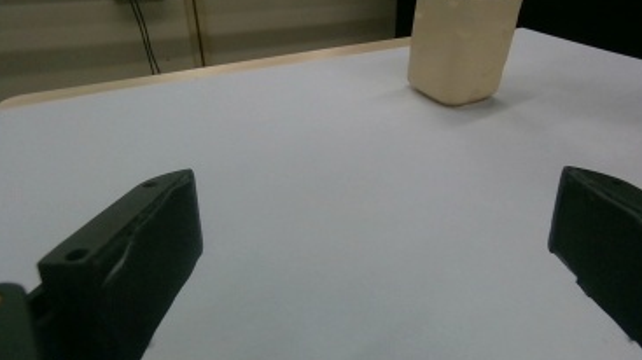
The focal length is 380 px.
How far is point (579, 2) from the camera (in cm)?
98.0
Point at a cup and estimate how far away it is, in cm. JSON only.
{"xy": [462, 42], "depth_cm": 35.3}
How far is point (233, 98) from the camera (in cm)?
39.2
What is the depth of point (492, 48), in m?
0.369
